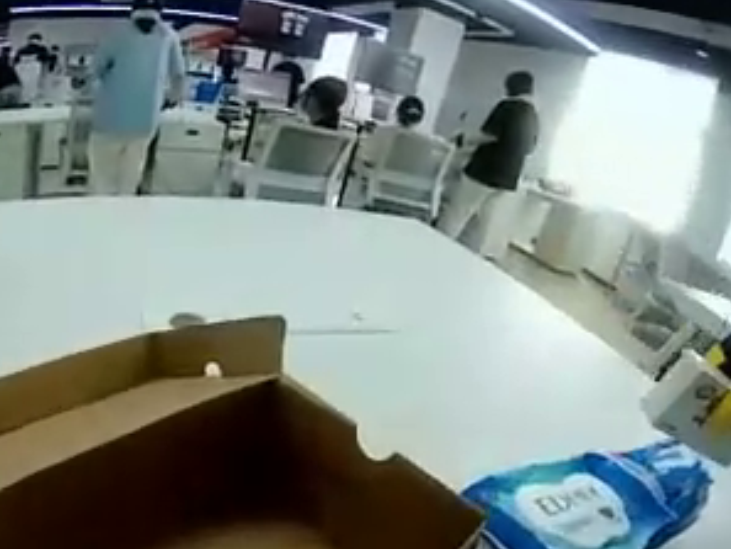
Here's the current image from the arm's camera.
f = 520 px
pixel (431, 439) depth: 44.0 centimeters
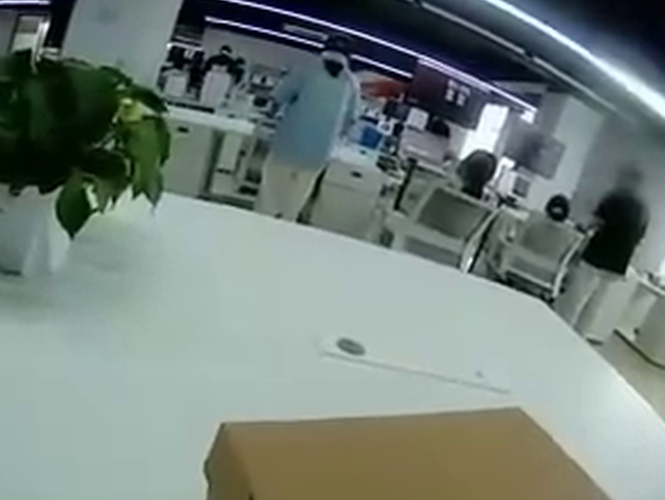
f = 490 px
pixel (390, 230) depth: 287.0 centimeters
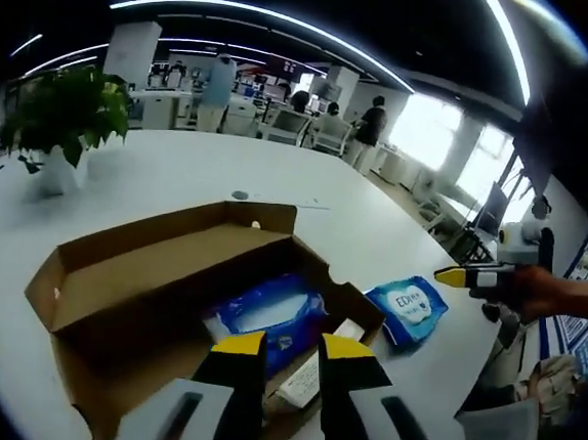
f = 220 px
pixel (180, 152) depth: 60.4 centimeters
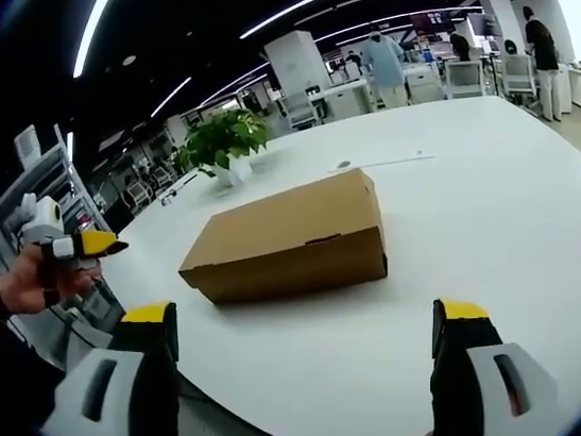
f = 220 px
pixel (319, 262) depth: 25.9 centimeters
